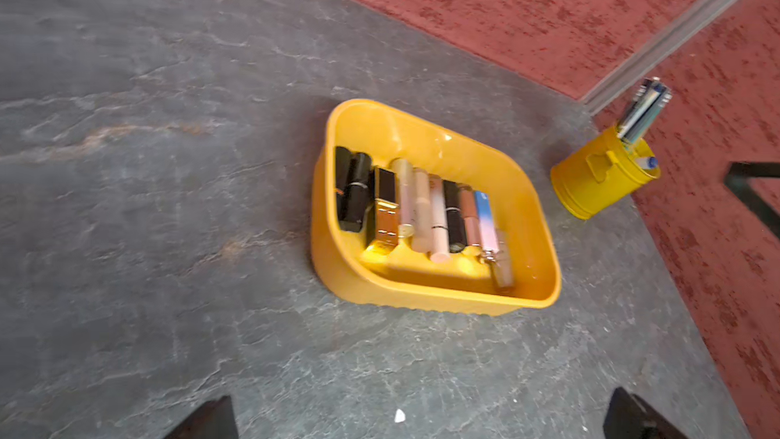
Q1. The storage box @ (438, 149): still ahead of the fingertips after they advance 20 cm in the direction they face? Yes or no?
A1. Yes.

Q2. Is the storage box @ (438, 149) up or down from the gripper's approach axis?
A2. Down.

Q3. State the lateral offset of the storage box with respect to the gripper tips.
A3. Right: 1.9 cm.

